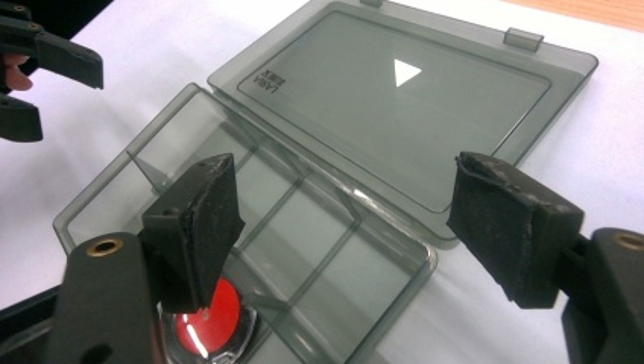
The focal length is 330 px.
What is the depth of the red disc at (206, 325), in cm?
17.8
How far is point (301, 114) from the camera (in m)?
0.24
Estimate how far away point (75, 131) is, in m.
0.33
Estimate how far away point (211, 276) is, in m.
0.08
